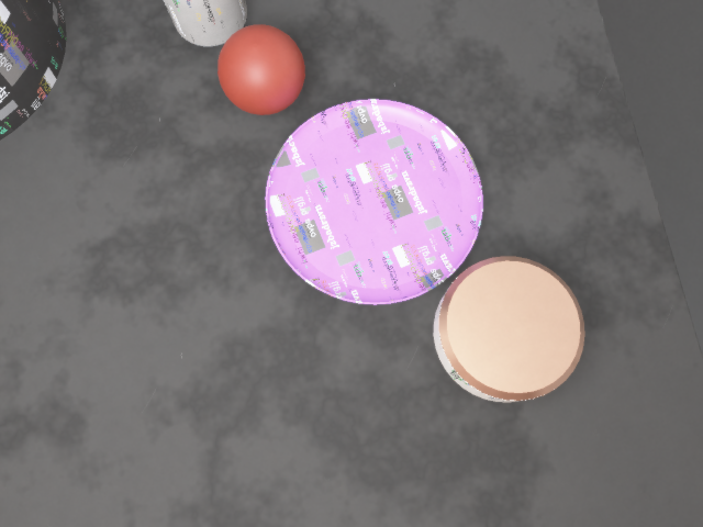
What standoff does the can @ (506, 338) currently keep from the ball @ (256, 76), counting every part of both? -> approx. 0.157 meters
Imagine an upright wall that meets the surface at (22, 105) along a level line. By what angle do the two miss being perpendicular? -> approx. 84°
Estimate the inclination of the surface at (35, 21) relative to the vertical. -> approx. 4°
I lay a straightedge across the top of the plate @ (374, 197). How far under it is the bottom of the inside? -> approx. 0.008 meters
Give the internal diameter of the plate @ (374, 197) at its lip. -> approx. 0.139 meters
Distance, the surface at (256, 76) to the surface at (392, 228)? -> approx. 0.128 meters
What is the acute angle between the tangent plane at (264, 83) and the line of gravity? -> approx. 41°
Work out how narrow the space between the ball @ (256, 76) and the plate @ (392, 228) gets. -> approx. 0.015 meters
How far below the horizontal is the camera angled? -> approx. 76°
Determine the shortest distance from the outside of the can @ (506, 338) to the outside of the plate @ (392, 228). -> approx. 0.005 meters
